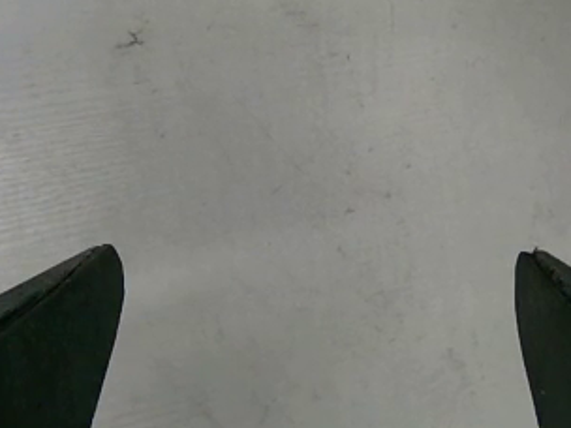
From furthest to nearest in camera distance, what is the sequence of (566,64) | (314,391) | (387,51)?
(566,64) → (387,51) → (314,391)

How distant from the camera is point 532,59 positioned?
0.423 metres

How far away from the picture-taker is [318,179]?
368 mm

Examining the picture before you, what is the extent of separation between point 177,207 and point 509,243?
18.7 cm

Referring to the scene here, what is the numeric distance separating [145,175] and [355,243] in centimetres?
10.9

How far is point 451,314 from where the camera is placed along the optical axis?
0.390 m

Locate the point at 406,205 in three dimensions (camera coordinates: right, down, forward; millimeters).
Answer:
(64, -4, 385)

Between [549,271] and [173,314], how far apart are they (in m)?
0.234

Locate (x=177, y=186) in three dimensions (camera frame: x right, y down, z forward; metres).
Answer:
(-0.049, -0.013, 0.342)

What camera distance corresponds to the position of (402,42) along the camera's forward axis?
39.2 cm

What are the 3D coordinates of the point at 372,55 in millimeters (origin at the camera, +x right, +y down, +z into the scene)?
(46, -84, 384)

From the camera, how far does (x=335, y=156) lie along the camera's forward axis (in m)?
0.372

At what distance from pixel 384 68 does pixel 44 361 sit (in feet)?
0.992

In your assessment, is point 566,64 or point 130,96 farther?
point 566,64

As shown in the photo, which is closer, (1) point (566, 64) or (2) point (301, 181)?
(2) point (301, 181)

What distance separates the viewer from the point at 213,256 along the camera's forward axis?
1.135 feet

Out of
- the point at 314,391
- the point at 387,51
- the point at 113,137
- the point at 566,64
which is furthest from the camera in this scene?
the point at 566,64

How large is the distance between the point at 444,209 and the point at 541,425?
269 millimetres

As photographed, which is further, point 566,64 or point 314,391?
point 566,64

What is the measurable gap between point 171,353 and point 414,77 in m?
0.189

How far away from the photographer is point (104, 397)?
0.325 m

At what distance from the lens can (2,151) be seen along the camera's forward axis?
31.7 centimetres

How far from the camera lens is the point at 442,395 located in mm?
385
